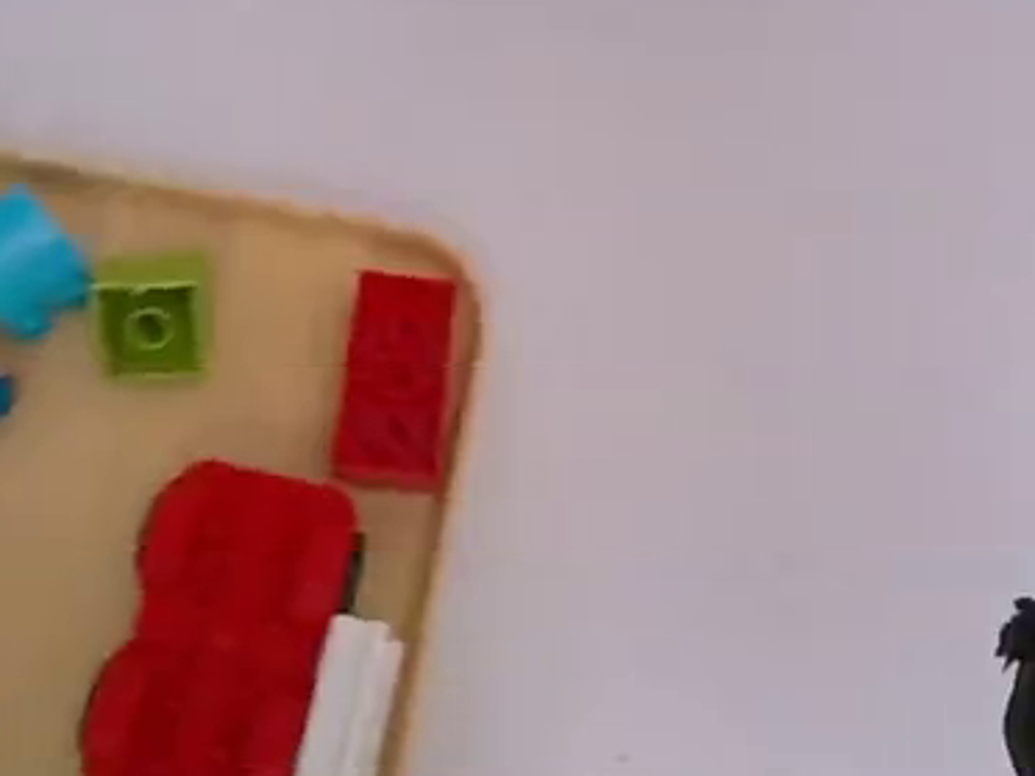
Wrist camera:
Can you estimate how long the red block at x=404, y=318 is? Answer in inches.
Roughly 2.6 in.
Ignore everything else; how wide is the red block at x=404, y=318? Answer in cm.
3.1 cm wide.
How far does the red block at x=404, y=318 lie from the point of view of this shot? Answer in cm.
That's 33.7 cm.
